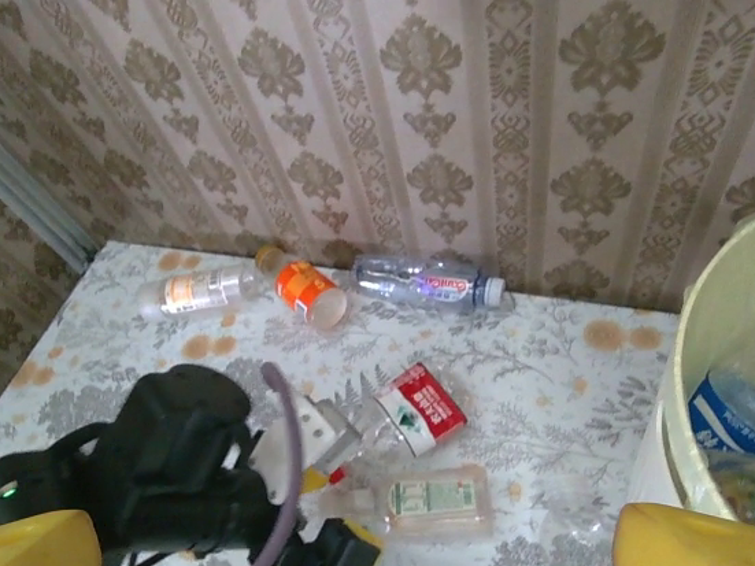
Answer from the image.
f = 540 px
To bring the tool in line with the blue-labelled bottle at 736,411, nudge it right.
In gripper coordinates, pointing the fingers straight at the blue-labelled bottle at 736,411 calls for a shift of 26.0 centimeters to the right and 12.9 centimeters down.
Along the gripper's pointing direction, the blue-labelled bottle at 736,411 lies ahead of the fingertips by 22.6 centimeters.
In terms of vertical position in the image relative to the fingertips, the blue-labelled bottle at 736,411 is further up.
